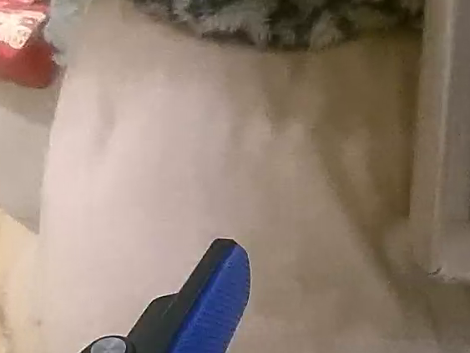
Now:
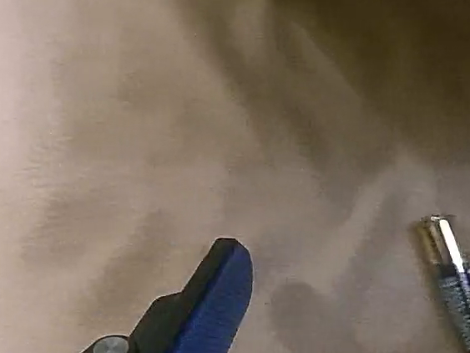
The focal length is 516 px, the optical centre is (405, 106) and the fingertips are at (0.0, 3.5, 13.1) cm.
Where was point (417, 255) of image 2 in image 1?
out of view
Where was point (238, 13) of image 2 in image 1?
[395, 240]
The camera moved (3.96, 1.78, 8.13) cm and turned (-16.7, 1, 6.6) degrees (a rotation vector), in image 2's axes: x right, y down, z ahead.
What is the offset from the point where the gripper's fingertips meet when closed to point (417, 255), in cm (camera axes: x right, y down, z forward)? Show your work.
Same point in image 1: out of view, so can't triangulate
Estimated depth: about 13.0 cm
Right of the camera = (x - centre x) * depth / focal length = (417 - 405) * 13.0 / 516 = 0.3 cm
Down from the camera = (y - centre y) * depth / focal length = (255 - 106) * 13.0 / 516 = 3.8 cm
From the fingertips = (right, down, depth) - fingertips = (0.3, 3.8, 13.0) - (0.0, 3.5, 13.1) = (0.3, 0.3, -0.1) cm
Between the fingers? yes
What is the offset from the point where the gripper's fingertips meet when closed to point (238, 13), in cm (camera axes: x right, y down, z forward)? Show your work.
Same point in image 1: (395, 240)
Lens distortion: small
With the camera's turn undone = (395, 240) rotated by (16.7, -1, -6.6) degrees = (393, 88)
Shift in x = 393 - 238 = 155 px
Pixels from centre = 393 - 405 = -12 px
Depth = (focal length * move right - pixels from centre * move ahead) / shift = (516 * 3.96 - (-12) * 8.13) / 155 = (2043.36 - (-97.56)) / 155 = 2140.92 / 155 = 13.8 cm
Right of the camera: about -4.7 cm
Down from the camera: about -2.6 cm
From the fingertips = (right, down, depth) - fingertips = (-4.7, -2.6, 13.8) - (0.0, 3.5, 13.1) = (-4.7, -6.1, 0.7) cm
Between the fingers? no
